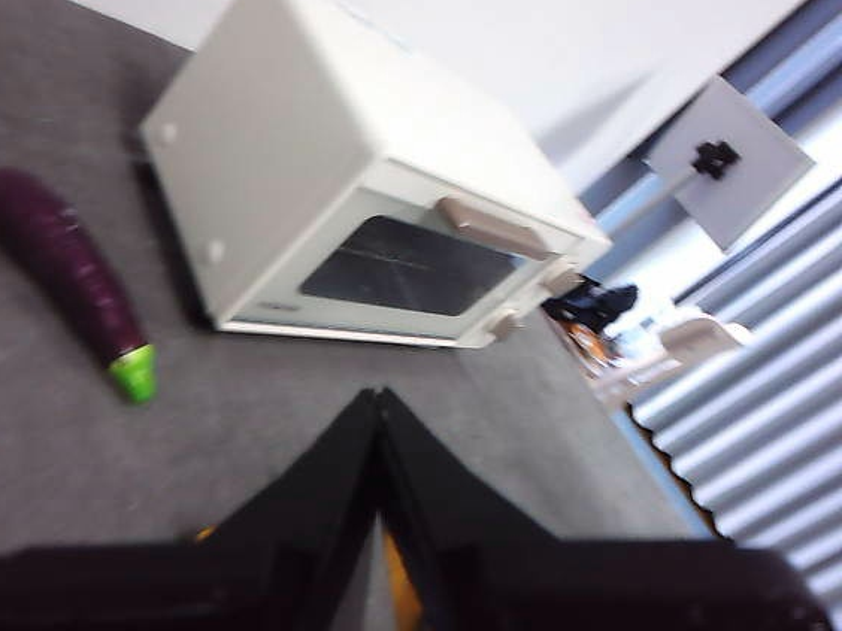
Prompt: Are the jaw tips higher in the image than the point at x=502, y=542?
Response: Yes.

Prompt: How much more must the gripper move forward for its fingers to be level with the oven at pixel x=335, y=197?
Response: Around 28.9 centimetres forward.

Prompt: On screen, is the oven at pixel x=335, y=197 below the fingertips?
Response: No.

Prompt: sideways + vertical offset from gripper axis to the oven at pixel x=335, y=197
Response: Move the gripper 2.5 centimetres left and 2.8 centimetres down.

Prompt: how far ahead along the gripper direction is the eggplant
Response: About 26.8 centimetres, forward only.

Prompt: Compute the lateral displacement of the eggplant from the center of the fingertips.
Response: My estimate is 18.2 centimetres left.

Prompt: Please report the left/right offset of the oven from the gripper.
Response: About 2.5 centimetres left, I think.

